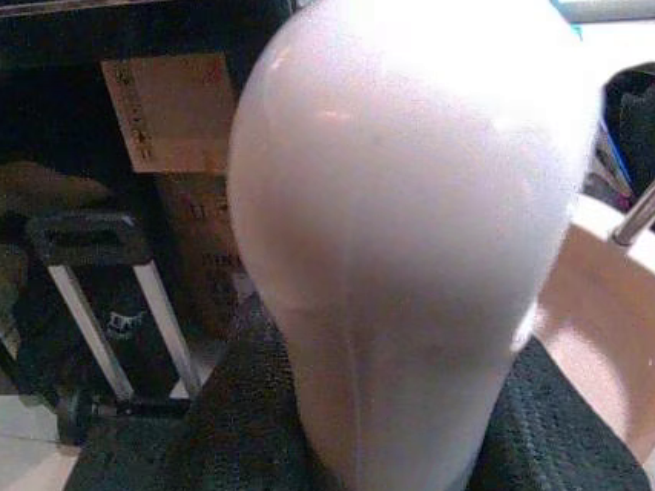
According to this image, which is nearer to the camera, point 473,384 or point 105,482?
point 473,384

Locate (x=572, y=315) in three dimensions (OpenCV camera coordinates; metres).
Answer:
(0.180, 0.051, 0.462)

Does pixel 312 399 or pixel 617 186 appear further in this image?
pixel 617 186

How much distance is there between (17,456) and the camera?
3.308ft

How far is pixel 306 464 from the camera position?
0.066 meters

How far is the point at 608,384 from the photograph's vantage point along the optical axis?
447 millimetres

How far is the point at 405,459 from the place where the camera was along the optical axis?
6.3cm

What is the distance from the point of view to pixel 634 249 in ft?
1.335

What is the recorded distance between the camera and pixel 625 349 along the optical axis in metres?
0.440

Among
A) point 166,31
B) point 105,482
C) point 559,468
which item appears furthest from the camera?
point 105,482

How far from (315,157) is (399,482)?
0.034 meters

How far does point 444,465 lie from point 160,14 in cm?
61.9

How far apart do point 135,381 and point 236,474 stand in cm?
96.8

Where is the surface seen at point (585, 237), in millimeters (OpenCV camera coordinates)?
(173, -5, 425)

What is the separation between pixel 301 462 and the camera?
0.064 metres

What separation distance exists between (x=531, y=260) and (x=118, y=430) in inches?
39.16

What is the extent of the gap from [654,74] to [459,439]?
109.3cm

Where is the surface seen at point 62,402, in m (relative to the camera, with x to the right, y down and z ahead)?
(-0.417, 0.248, 0.979)

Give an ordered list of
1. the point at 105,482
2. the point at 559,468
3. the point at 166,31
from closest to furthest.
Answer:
the point at 559,468 < the point at 166,31 < the point at 105,482

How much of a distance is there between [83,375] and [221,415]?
3.365ft

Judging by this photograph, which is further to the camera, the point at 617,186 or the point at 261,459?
the point at 617,186

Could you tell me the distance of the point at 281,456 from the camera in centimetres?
6.2

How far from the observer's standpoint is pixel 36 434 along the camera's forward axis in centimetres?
103.5
